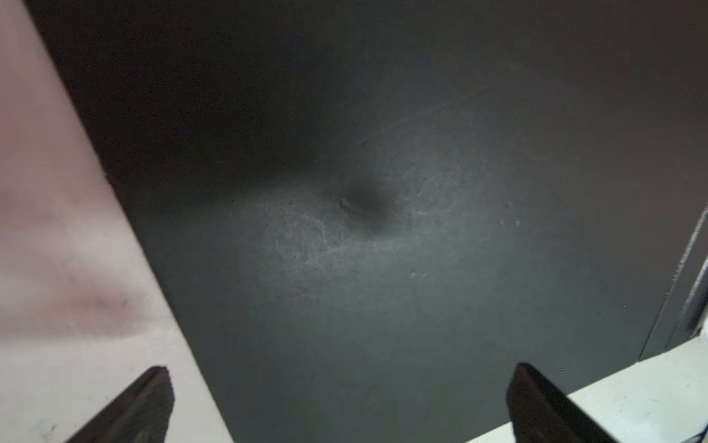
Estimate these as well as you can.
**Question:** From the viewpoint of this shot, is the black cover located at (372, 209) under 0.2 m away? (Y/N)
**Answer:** Y.

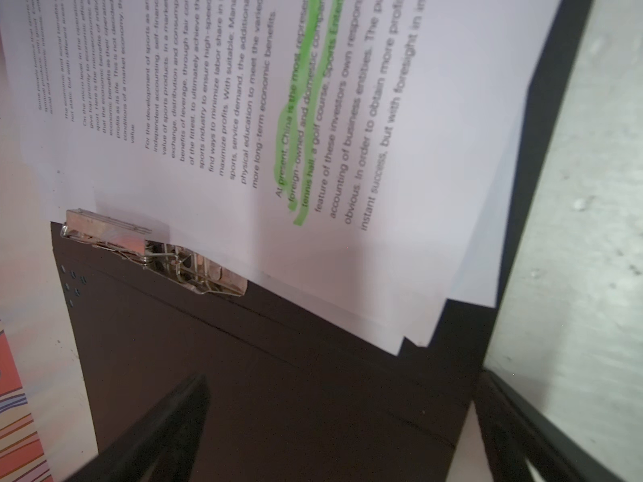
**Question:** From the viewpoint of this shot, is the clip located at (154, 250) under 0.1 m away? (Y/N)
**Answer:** N.

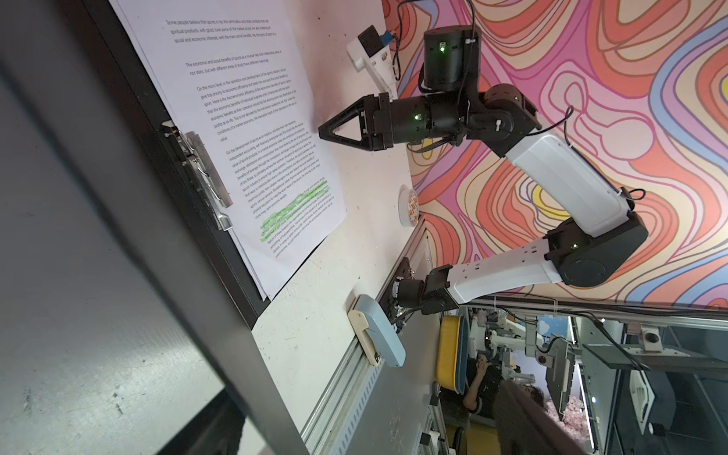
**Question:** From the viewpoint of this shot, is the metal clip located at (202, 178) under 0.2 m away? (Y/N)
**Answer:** N.

